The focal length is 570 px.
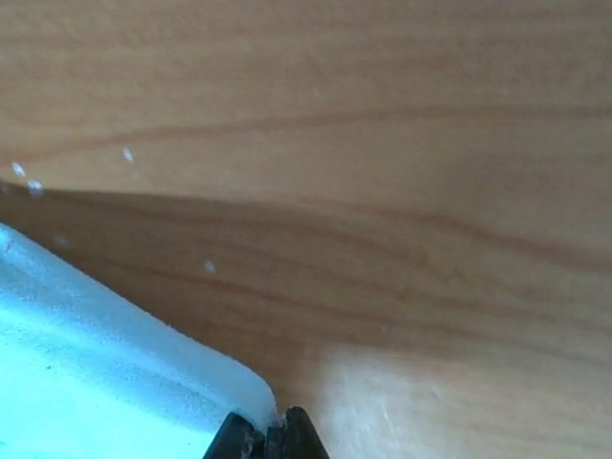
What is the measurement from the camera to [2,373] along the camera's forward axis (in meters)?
0.128

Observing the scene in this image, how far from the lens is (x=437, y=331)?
0.113 metres

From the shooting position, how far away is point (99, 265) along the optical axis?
123mm

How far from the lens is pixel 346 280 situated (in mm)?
114

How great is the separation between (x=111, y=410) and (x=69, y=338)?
18mm

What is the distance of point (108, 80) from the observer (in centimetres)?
11.4

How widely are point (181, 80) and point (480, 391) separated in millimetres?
85

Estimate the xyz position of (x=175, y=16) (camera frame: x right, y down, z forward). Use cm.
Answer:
(-2.5, -4.1, 10.9)

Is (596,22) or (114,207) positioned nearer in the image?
(596,22)

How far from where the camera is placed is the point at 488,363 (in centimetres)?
11.3

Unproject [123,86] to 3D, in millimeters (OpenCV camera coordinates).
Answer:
(-37, -29, 114)

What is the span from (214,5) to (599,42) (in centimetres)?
6.8

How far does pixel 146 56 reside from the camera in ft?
0.367

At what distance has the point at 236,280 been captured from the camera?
0.118 metres

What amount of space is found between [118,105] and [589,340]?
0.334ft

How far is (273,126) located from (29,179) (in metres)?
0.056

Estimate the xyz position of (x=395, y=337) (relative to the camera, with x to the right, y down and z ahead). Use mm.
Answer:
(18, 21, 115)

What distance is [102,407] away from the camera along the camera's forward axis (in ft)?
0.399
